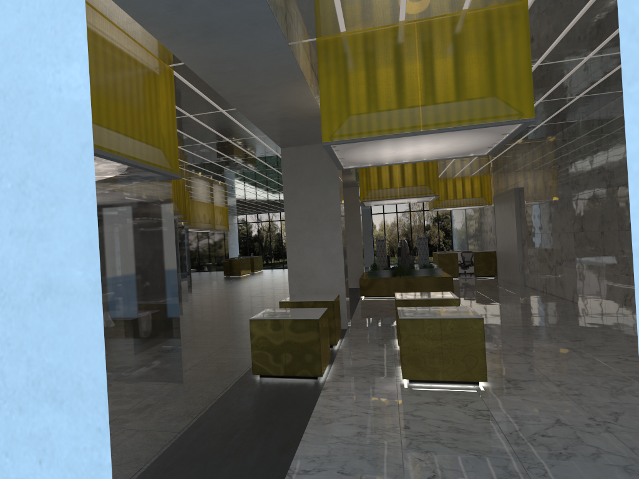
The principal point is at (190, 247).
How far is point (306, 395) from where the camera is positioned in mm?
8805

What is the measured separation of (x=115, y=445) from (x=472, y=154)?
905cm

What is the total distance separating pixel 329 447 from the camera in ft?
21.3

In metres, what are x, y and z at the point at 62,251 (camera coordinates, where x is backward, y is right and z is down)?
(-0.89, -0.21, 0.01)

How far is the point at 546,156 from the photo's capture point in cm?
2031

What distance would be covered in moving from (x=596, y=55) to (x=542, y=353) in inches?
238

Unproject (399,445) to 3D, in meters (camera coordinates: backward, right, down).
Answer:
(-6.46, 2.53, 2.40)

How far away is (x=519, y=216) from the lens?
24656 millimetres

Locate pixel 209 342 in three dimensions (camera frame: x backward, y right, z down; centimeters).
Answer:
(-1419, 50, 254)

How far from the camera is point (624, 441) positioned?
621 cm

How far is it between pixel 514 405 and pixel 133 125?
7.00m

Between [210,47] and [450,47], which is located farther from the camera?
[450,47]

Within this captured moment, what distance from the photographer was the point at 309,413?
7835 mm

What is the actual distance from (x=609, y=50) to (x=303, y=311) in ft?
25.3

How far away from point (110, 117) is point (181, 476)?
484 centimetres

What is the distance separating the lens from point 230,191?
3245 centimetres

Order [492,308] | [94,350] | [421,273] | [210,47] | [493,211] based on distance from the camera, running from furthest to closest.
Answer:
[493,211], [421,273], [492,308], [210,47], [94,350]

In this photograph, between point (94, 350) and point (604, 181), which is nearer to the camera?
point (94, 350)

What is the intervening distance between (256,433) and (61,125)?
6.87 m

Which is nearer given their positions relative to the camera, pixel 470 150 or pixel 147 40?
pixel 147 40

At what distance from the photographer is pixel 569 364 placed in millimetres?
9870

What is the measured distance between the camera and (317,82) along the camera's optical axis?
1105 cm

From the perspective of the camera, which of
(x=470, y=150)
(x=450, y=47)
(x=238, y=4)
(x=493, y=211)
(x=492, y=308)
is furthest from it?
(x=493, y=211)
